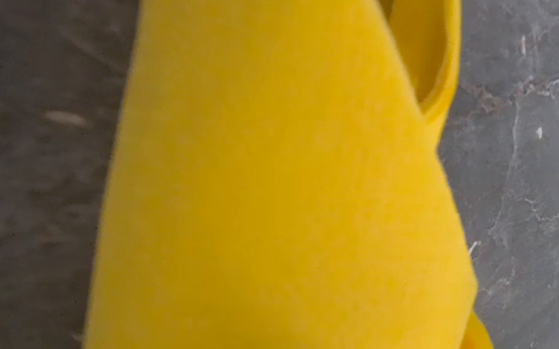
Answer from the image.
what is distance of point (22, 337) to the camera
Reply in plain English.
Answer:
Relative to the camera, point (22, 337) sits at a depth of 8.3 cm.
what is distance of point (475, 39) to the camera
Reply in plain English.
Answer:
Relative to the camera, point (475, 39) sits at a depth of 12.6 cm.
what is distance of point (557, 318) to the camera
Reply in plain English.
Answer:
Relative to the camera, point (557, 318) sits at a depth of 18.9 cm.
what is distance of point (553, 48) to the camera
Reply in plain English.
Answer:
Relative to the camera, point (553, 48) sits at a depth of 14.8 cm.
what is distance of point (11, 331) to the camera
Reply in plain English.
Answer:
Relative to the camera, point (11, 331) sits at a depth of 8.2 cm.
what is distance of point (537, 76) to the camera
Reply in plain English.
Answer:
Relative to the camera, point (537, 76) sits at a depth of 14.5 cm.
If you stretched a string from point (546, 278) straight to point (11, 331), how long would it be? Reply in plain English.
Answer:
The estimated distance from point (11, 331) to point (546, 278) is 17.0 cm.
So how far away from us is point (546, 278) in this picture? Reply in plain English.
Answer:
Measured from the camera, point (546, 278) is 17.4 cm away.
